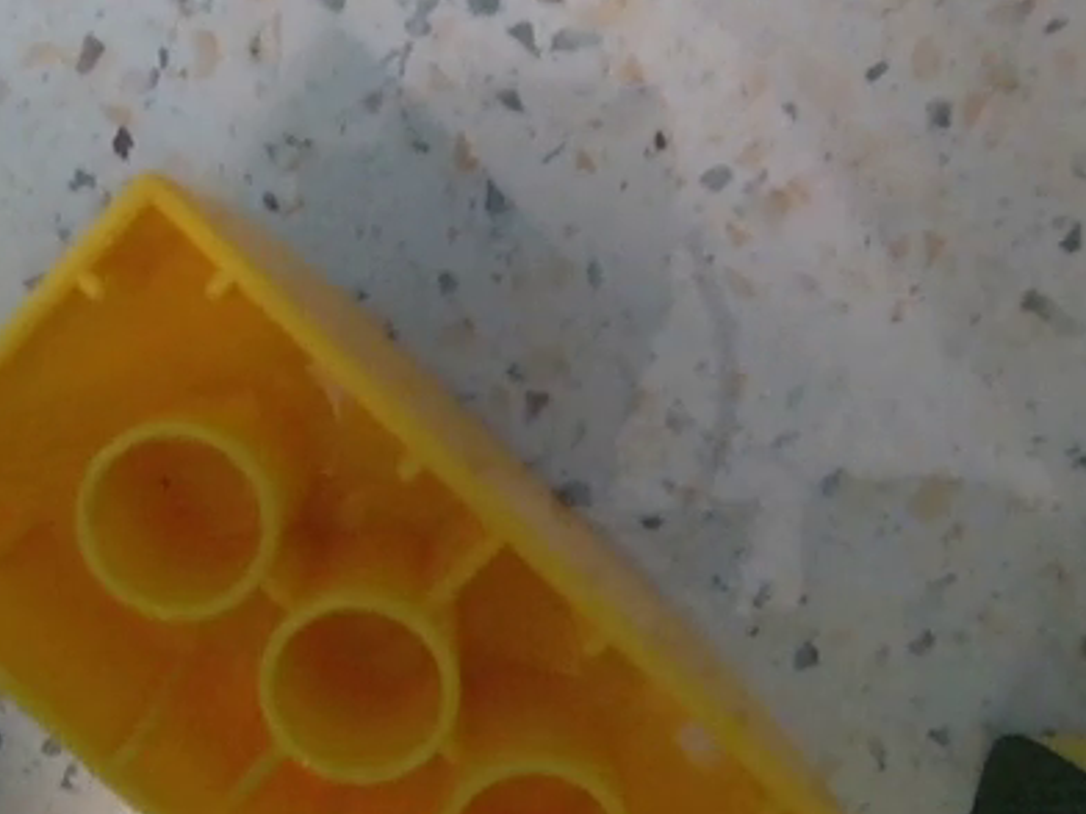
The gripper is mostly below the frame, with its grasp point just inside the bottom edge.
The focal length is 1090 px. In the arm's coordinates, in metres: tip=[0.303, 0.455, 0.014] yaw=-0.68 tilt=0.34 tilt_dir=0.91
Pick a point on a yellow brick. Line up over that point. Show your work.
Yellow brick: pixel (342, 679)
Where the gripper would land: (458, 787)
Error right in the image ≈ -0.008 m
Error up in the image ≈ 0.016 m
Image right, in the arm's axes = (cos(yaw), sin(yaw)) = (cos(-0.68), sin(-0.68)) = (0.778, -0.629)
Image up, in the arm's axes = (-sin(yaw), cos(yaw)) = (0.629, 0.778)
Move = error right × image right + error up × image up = -0.008 × (0.778, -0.629) + 0.016 × (0.629, 0.778) = (0.004, 0.017) m
Goal = tip + move = (0.303, 0.455) + (0.004, 0.017) = (0.307, 0.472) m
Length of the move = √(0.004² + 0.017²) = 0.017 m
Lined up to begin with (within 0.02 m)? 0.017 < 0.02, so yes
